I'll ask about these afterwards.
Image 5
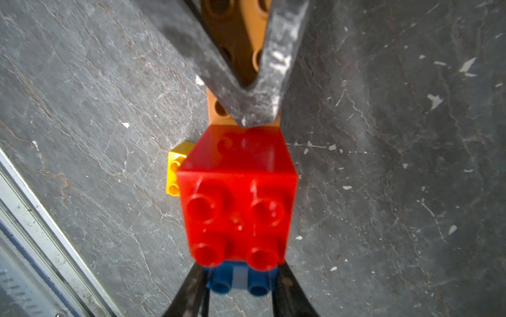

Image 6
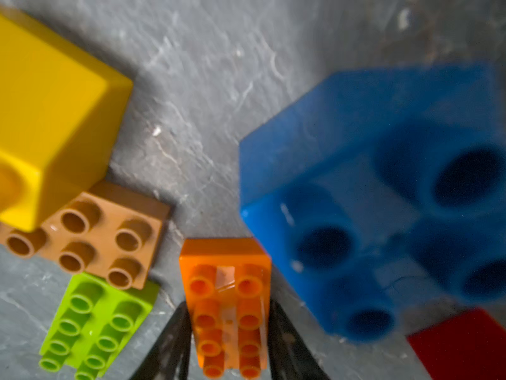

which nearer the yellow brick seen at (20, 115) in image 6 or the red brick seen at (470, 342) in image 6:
The yellow brick
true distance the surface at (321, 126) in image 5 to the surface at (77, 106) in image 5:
0.20 m
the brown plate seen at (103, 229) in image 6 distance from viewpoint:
0.06 m
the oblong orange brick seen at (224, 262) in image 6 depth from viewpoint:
0.07 m
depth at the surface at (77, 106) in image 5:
0.15 m
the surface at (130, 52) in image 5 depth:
0.13 m
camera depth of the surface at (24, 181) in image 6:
0.04 m
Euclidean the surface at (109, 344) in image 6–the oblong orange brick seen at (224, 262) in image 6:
0.06 m
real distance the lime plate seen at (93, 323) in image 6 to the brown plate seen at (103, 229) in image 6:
0.05 m
